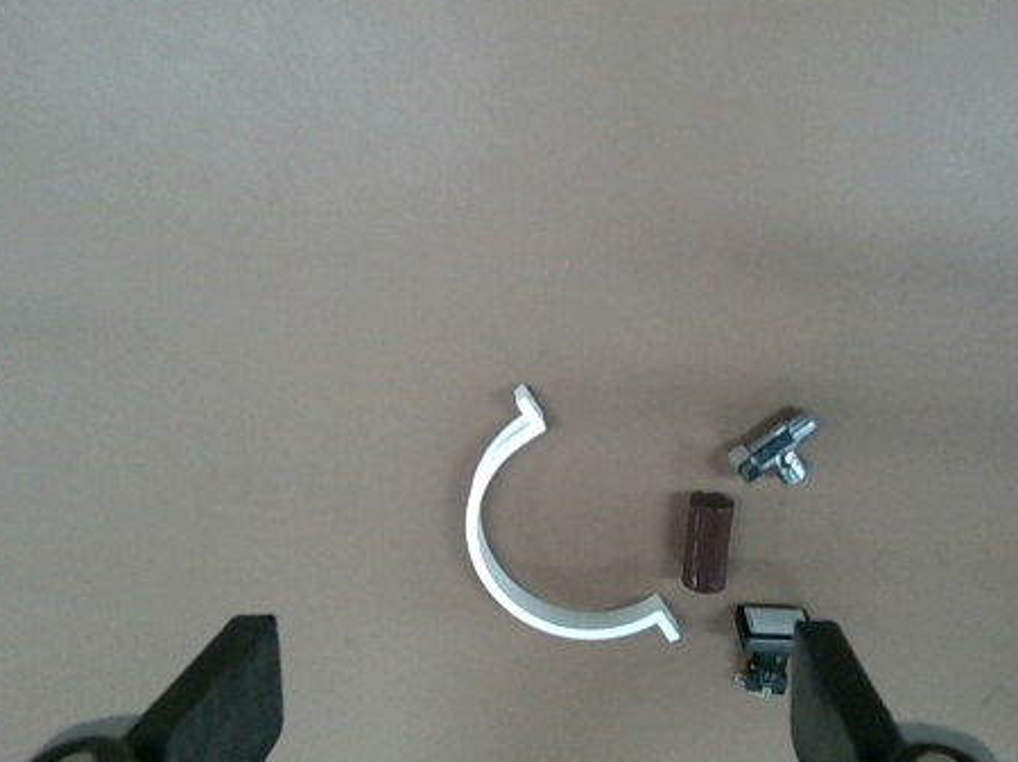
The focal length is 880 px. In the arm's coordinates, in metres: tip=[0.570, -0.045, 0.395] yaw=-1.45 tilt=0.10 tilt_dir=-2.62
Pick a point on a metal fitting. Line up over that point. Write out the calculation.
Metal fitting: pixel (777, 448)
Spot straight below the gripper: (549, 321)
Error right in the image ≈ 0.143 m
Error up in the image ≈ -0.083 m
Image right, in the arm's axes = (cos(yaw), sin(yaw)) = (cos(-1.45), sin(-1.45)) = (0.121, -0.993)
Image up, in the arm's axes = (-sin(yaw), cos(yaw)) = (0.993, 0.121)
Move = error right × image right + error up × image up = 0.143 × (0.121, -0.993) + (-0.083) × (0.993, 0.121) = (-0.065, -0.152) m
New position = tip + move = (0.570, -0.045) + (-0.065, -0.152) = (0.505, -0.197) m
Length of the move = √((-0.065)² + (-0.152)²) = 0.165 m
Lined up already (within 0.02 m)? 0.165 ≥ 0.02, so no
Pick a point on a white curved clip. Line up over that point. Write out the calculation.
White curved clip: pixel (507, 589)
Spot straight below the gripper: (549, 321)
Error right in the image ≈ -0.033 m
Error up in the image ≈ -0.177 m
Image right, in the arm's axes = (cos(yaw), sin(yaw)) = (cos(-1.45), sin(-1.45)) = (0.121, -0.993)
Image up, in the arm's axes = (-sin(yaw), cos(yaw)) = (0.993, 0.121)
Move = error right × image right + error up × image up = -0.033 × (0.121, -0.993) + (-0.177) × (0.993, 0.121) = (-0.180, 0.011) m
New position = tip + move = (0.570, -0.045) + (-0.180, 0.011) = (0.390, -0.034) m
Length of the move = √((-0.180)² + 0.011²) = 0.180 m
Lined up already (within 0.02 m)? 0.180 ≥ 0.02, so no
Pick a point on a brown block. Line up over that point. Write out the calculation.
Brown block: pixel (709, 539)
Spot straight below the gripper: (549, 321)
Error right in the image ≈ 0.100 m
Error up in the image ≈ -0.142 m
Image right, in the arm's axes = (cos(yaw), sin(yaw)) = (cos(-1.45), sin(-1.45)) = (0.121, -0.993)
Image up, in the arm's axes = (-sin(yaw), cos(yaw)) = (0.993, 0.121)
Move = error right × image right + error up × image up = 0.100 × (0.121, -0.993) + (-0.142) × (0.993, 0.121) = (-0.129, -0.116) m
New position = tip + move = (0.570, -0.045) + (-0.129, -0.116) = (0.441, -0.161) m
Length of the move = √((-0.129)² + (-0.116)²) = 0.173 m
Lined up already (within 0.02 m)? 0.173 ≥ 0.02, so no
